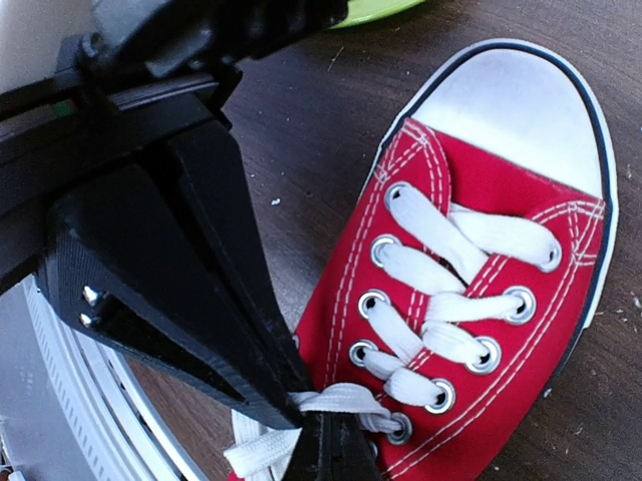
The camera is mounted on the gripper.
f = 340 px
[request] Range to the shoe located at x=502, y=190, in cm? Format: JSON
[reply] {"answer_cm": 8.7}
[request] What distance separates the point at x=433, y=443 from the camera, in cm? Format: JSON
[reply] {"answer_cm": 7.6}
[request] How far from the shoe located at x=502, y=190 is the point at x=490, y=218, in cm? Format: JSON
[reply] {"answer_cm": 1.1}
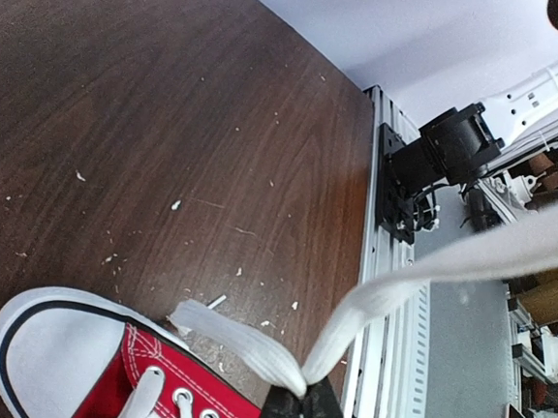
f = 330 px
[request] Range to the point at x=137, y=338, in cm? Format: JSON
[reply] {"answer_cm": 13.3}
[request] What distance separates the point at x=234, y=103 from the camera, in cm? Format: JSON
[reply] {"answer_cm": 29.7}
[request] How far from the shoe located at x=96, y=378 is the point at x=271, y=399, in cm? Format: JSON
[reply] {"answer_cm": 8.8}
